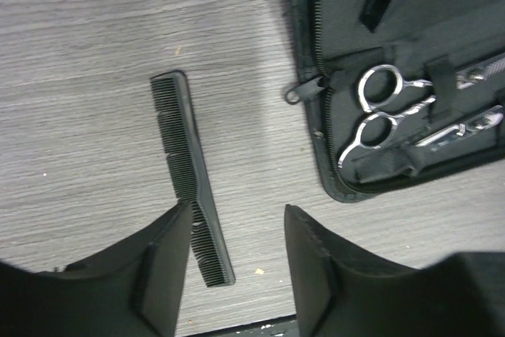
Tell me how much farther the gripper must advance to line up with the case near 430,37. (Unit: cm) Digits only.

9.4

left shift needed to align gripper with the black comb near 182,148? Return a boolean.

True

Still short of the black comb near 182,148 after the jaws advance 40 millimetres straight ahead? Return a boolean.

True

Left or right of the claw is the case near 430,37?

right

